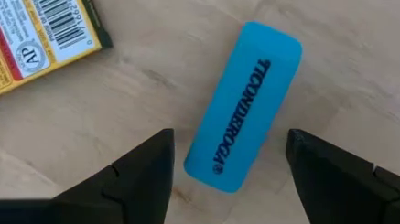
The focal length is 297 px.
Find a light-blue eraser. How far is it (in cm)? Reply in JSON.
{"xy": [246, 102], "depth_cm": 9.7}
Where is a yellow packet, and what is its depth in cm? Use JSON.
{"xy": [5, 24], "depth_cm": 10.3}
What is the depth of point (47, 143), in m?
0.12
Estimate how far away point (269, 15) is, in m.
0.11
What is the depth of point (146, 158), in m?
0.08
